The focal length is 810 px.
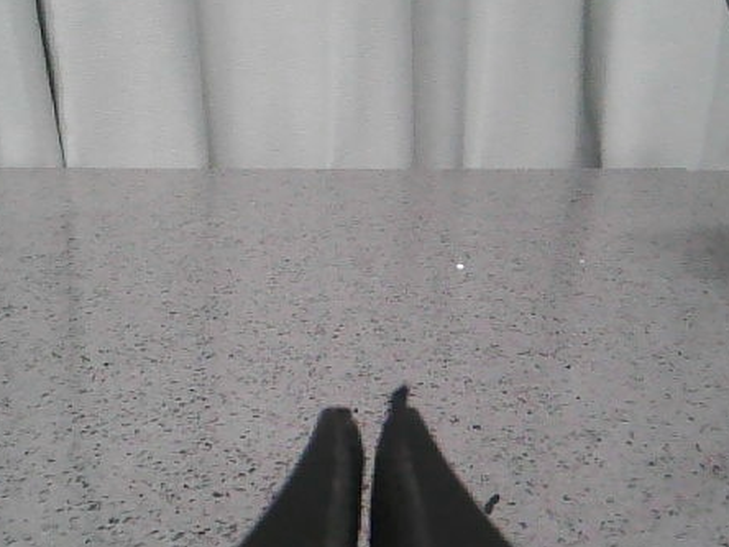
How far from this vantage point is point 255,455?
0.285 m

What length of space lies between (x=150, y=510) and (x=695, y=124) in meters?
0.539

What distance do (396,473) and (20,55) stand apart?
22.06 inches

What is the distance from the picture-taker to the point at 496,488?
27.2 cm

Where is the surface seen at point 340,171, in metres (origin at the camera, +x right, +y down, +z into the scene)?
(-0.018, -0.078, 0.617)

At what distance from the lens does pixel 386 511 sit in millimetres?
96

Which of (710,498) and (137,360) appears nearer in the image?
(710,498)

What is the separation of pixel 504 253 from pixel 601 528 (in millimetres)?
230

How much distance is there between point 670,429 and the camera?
1.004ft

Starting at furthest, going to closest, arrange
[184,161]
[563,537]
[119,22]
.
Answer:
[184,161] → [119,22] → [563,537]

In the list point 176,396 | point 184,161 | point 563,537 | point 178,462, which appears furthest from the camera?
point 184,161

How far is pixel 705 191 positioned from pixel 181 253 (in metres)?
0.381

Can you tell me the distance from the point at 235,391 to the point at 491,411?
0.100 metres

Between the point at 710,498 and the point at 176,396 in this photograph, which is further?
the point at 176,396

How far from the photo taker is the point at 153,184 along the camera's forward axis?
575 millimetres

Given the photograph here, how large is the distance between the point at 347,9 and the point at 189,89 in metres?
0.131

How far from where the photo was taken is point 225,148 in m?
0.637

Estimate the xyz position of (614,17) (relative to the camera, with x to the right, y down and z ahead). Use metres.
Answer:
(0.191, -0.196, 0.611)

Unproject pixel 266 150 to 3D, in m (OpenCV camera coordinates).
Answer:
(-0.077, -0.097, 0.631)

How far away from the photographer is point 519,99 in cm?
61.7

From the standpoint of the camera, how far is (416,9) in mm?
600

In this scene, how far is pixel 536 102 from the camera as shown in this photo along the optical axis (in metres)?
0.622

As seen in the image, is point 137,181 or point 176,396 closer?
point 176,396
